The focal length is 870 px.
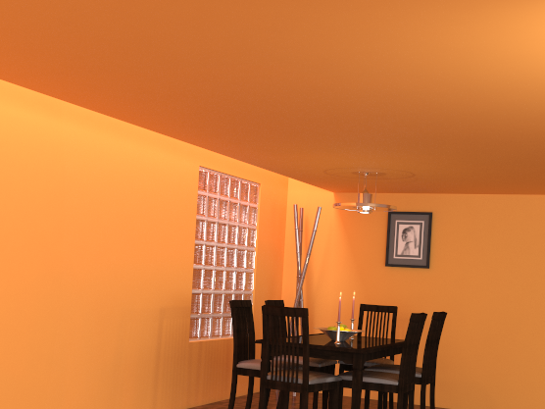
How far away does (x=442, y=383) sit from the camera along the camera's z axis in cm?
699

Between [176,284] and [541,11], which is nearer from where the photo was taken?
[541,11]

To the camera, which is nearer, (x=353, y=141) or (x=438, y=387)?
(x=353, y=141)

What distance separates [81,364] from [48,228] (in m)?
0.84

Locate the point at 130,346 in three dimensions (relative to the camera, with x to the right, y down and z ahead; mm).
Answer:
(-882, 885, 5329)

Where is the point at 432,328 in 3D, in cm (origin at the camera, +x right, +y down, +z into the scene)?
(102, 79, 562)

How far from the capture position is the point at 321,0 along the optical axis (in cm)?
241

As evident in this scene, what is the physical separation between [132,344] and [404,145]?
2.05 m

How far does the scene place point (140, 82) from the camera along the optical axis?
3.54m

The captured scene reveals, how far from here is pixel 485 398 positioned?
685cm

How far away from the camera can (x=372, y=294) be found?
7.28 meters

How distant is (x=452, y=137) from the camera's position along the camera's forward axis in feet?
14.7

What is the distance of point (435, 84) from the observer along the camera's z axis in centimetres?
335

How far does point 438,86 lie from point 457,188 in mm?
3464

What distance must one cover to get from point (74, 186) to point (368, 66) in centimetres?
223

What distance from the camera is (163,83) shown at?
3.54 m

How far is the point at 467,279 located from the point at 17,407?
3.93 m

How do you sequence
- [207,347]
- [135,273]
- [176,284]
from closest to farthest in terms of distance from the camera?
[135,273] → [176,284] → [207,347]

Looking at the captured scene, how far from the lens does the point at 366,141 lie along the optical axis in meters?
4.74

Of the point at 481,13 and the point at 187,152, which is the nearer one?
the point at 481,13

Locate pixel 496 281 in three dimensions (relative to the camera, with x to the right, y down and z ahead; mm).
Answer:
(1746, 611, 6913)

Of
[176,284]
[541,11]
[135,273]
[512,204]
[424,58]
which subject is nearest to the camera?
[541,11]

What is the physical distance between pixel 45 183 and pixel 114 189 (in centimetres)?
65
